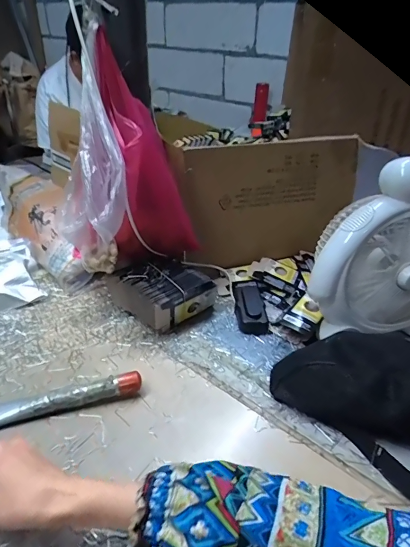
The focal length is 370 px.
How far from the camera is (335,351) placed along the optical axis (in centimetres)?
46.8

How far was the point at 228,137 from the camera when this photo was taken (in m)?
1.646

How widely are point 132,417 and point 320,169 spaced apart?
0.552 metres

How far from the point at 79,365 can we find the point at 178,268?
23.5 centimetres

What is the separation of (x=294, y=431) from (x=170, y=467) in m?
0.197

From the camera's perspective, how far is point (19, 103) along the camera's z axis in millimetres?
2266

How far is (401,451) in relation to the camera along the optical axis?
424mm

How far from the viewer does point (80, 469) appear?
0.420 metres

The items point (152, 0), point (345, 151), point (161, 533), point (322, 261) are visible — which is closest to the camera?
point (161, 533)

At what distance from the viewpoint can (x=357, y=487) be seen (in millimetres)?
409

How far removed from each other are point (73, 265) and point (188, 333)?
0.262 metres

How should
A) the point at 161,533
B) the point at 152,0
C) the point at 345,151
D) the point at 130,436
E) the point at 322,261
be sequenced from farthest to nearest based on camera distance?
the point at 152,0, the point at 345,151, the point at 322,261, the point at 130,436, the point at 161,533

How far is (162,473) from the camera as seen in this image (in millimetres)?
320

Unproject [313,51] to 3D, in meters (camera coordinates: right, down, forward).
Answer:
(0.300, -0.615, 1.019)

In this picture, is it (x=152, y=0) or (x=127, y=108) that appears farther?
(x=152, y=0)

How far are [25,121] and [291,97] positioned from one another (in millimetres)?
1798

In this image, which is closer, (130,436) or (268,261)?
(130,436)

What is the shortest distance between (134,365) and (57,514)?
0.255 m

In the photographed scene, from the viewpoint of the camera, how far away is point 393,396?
0.406m

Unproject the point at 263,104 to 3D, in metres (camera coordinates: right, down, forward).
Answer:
(0.279, -0.800, 1.741)

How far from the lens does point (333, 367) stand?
1.454 feet

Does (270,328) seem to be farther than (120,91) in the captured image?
Yes

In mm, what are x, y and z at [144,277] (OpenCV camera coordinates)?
(-100, 6, 601)
